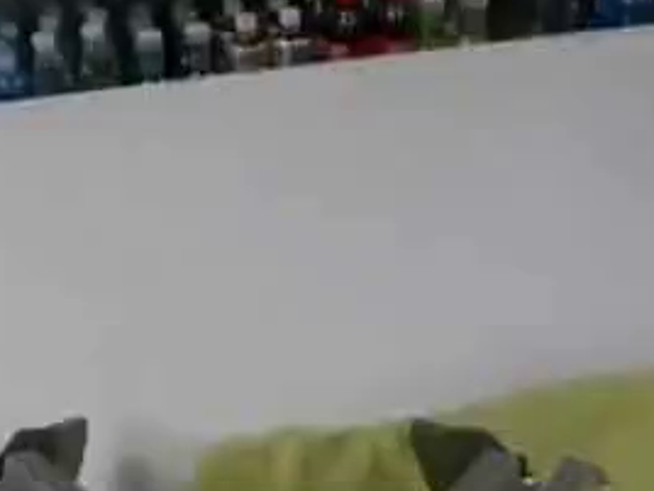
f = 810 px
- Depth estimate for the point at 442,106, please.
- Depth: 17.2 inches.
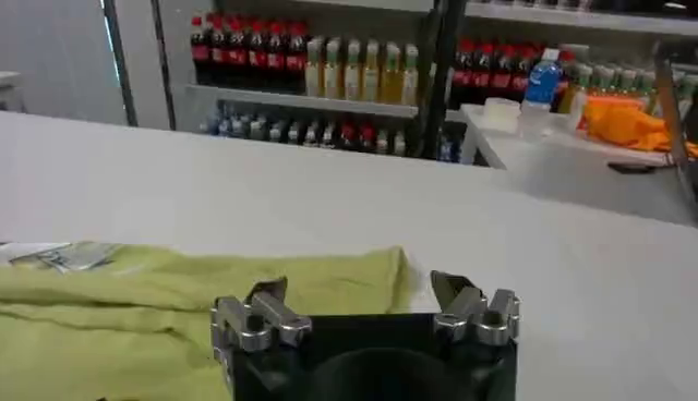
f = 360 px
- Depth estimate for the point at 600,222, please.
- Depth: 20.7 inches.
